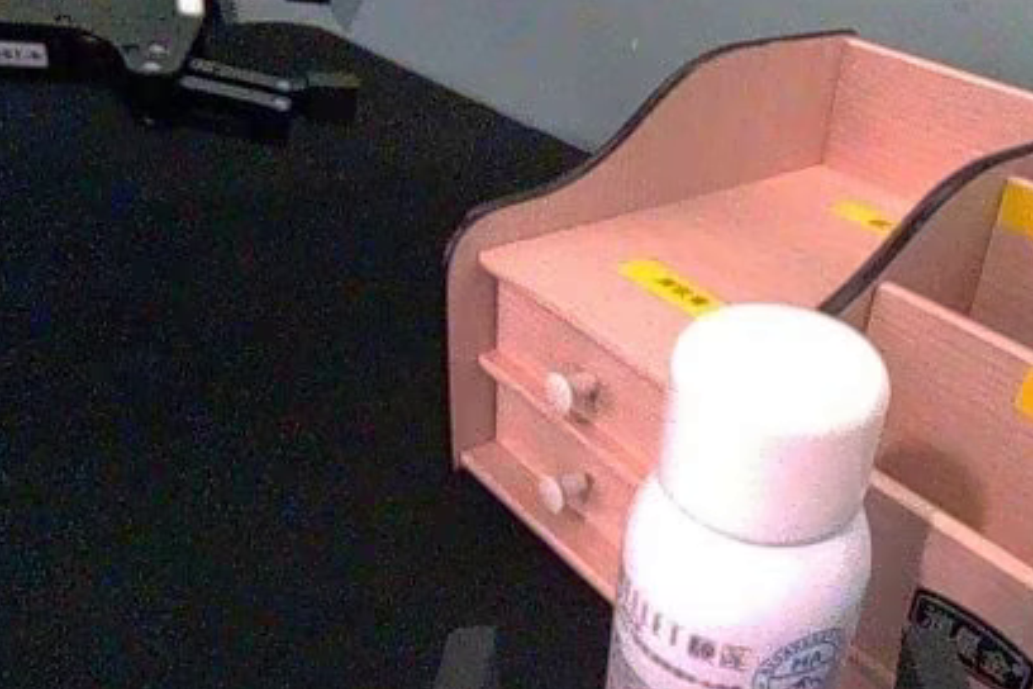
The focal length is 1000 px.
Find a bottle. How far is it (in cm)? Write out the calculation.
Location: (745, 568)
Edges: (622, 579), (857, 613)
Span in pixels = sqrt((857 - 622)**2 + (613 - 579)**2) = 237 px
Physical span ~ 4.0 cm
Depth = focal length * physical span / span in pixels = 1000 * 4.0 / 237 = 16.9 cm
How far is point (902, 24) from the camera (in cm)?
46.8
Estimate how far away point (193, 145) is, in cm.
59.9
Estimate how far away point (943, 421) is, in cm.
27.2
